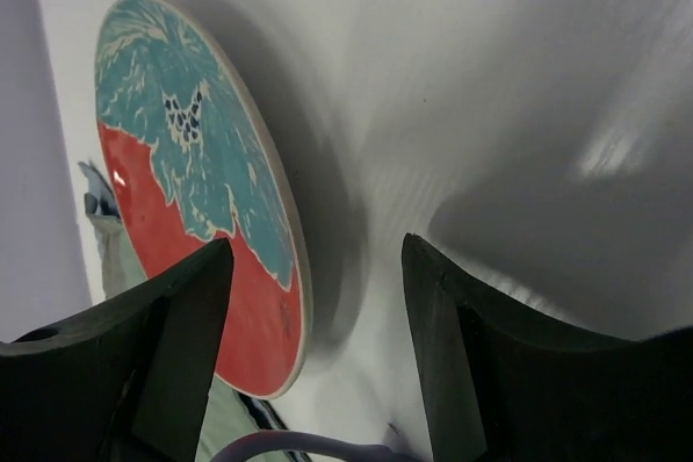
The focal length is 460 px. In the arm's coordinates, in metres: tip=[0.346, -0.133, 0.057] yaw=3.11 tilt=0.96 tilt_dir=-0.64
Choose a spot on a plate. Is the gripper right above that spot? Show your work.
Plate: pixel (197, 177)
Spot straight below the gripper: (391, 214)
Error right in the picture ~ -0.122 m
Error up in the picture ~ -0.014 m, ignoring height (the point only appears above the landing spot because of the viewpoint)
Picture right, in the arm's axes = (cos(yaw), sin(yaw)) = (cos(3.11), sin(3.11)) = (-1.000, 0.032)
Picture up, in the arm's axes = (-sin(yaw), cos(yaw)) = (-0.032, -1.000)
Move = error right * picture right + error up * picture up = -0.122 * (-1.000, 0.032) + (-0.014) * (-0.032, -1.000) = (0.122, 0.010) m
Goal = tip + move = (0.346, -0.133) + (0.122, 0.010) = (0.468, -0.123) m
Length of the move = sqrt(0.122**2 + 0.010**2) = 0.122 m
Lined up (within 0.02 m)? 0.122 >= 0.02, so no
